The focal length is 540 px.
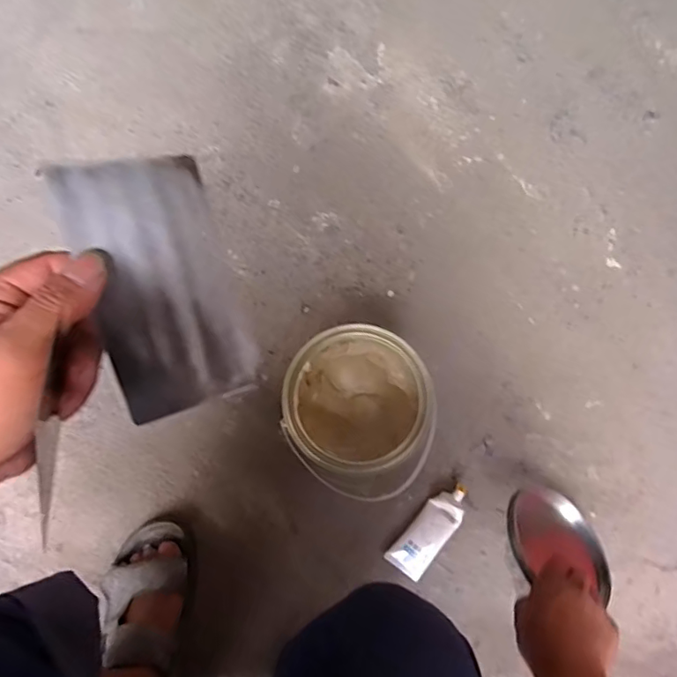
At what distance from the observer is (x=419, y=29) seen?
860 millimetres

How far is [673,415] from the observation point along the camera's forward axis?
29.10 inches

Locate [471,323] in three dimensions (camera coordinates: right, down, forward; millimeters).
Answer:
(186, -20, 761)

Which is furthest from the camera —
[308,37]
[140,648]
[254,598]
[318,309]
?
[308,37]

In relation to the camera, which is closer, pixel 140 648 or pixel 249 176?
pixel 140 648

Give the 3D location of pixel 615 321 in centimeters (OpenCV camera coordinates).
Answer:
(39.3, -2.4, 76.9)

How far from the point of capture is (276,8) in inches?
34.24

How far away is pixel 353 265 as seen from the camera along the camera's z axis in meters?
0.777

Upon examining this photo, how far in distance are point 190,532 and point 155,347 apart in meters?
0.487

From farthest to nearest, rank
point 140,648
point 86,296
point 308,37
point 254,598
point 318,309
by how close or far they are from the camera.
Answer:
point 308,37 > point 318,309 > point 254,598 > point 140,648 > point 86,296

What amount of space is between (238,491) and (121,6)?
0.773 metres

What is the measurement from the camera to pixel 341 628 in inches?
18.33

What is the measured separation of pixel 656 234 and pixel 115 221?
779mm

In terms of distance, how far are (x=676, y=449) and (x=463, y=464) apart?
28.9cm

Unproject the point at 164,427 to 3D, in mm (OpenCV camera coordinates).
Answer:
(-234, 119, 730)

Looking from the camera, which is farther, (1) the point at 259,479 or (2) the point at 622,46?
(2) the point at 622,46

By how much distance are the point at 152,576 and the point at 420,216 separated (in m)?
0.592

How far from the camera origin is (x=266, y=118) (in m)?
0.827

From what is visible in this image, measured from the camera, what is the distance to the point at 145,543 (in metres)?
0.680

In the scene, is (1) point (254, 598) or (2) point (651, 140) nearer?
(1) point (254, 598)

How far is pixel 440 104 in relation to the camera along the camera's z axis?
0.836 m

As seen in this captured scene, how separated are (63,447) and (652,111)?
0.987 metres

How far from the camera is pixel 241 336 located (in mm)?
303
